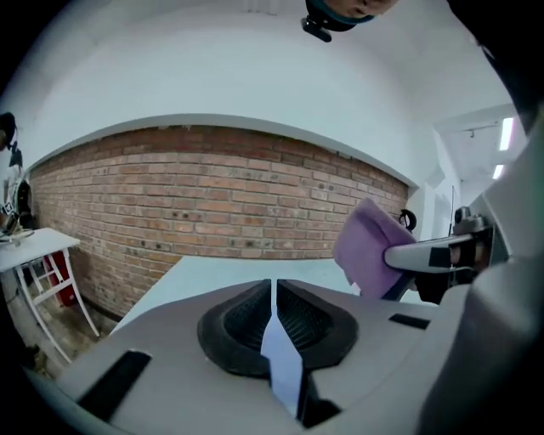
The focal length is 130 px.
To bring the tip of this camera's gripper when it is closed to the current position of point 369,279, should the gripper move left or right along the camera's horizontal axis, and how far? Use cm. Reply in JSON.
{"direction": "right", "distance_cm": 12.4}

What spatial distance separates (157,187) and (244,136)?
0.52 m

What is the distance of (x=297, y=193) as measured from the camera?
684 millimetres

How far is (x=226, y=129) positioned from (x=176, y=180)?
0.36 m

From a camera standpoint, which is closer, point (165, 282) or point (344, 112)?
point (165, 282)

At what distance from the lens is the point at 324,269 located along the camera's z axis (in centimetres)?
60.3

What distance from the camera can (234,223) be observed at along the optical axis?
62.3 cm

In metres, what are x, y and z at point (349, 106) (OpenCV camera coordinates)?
(0.461, -0.653, 0.551)

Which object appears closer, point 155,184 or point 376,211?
point 376,211

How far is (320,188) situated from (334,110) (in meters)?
0.45

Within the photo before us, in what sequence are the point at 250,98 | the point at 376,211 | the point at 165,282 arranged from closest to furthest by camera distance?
the point at 376,211 < the point at 165,282 < the point at 250,98

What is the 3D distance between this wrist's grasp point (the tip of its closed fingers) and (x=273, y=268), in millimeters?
516

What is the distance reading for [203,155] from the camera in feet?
1.83

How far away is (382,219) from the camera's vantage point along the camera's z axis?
0.445 feet

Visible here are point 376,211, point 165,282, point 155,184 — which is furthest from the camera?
point 155,184

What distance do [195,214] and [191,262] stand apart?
230 mm

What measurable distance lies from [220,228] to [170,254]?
315 mm

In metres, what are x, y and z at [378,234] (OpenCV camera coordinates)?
(0.142, 0.024, 0.142)

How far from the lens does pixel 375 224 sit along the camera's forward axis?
0.14 metres

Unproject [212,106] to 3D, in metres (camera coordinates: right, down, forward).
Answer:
(-0.257, -0.471, 0.419)

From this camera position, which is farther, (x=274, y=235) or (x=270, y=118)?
(x=274, y=235)

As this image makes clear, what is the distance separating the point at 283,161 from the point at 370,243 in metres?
0.61

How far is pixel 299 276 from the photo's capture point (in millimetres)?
528

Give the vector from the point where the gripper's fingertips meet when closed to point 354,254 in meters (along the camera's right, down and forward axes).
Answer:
(0.106, -0.001, 0.045)

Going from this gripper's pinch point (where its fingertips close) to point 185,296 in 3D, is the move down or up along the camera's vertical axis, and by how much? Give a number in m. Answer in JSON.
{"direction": "down", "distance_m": 0.192}

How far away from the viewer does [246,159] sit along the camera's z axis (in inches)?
24.02

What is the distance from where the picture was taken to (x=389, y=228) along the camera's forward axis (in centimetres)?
12.9
